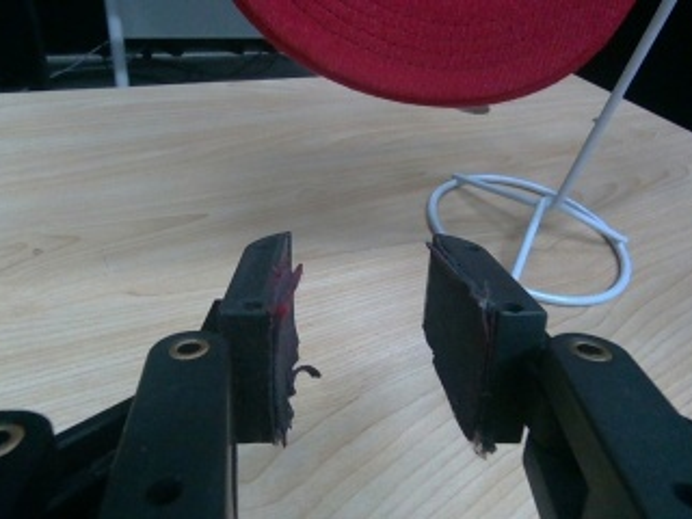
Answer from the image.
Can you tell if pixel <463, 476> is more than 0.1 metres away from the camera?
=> Yes.
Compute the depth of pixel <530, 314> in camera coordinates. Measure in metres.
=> 0.075 metres.
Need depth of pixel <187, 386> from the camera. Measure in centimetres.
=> 6.3 centimetres.
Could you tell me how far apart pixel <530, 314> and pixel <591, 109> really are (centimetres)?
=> 57.9 centimetres.
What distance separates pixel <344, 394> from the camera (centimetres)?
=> 20.7 centimetres.
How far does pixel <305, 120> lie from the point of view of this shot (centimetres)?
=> 40.8 centimetres.
